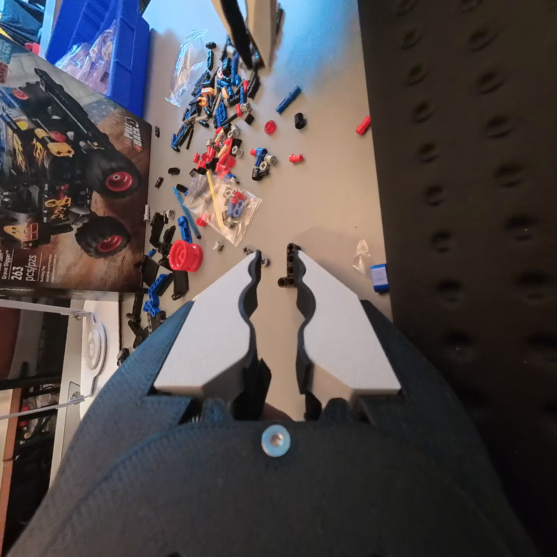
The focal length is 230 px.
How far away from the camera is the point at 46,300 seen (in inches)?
42.70

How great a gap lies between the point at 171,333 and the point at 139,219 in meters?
0.310

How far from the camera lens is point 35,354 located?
42.09 inches

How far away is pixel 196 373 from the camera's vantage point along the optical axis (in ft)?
0.219

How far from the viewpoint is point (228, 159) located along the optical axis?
0.743 feet

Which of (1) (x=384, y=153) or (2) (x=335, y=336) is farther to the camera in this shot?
(1) (x=384, y=153)

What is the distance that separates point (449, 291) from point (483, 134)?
66 mm

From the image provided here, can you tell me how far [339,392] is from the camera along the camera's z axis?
0.064 m

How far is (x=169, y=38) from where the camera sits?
356mm

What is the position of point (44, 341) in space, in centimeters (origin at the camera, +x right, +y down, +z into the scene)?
(-109.3, 29.6, 109.3)

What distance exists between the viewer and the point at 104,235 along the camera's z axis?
11.45 inches

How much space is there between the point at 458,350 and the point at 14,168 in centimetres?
39.3

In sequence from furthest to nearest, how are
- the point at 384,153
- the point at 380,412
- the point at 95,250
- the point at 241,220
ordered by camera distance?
the point at 95,250 → the point at 241,220 → the point at 384,153 → the point at 380,412

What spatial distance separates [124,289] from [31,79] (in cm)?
24.4

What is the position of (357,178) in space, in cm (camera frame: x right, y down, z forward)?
(5.0, -6.3, 14.9)

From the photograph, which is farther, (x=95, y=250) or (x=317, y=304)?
(x=95, y=250)

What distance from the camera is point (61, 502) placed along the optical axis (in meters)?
0.044
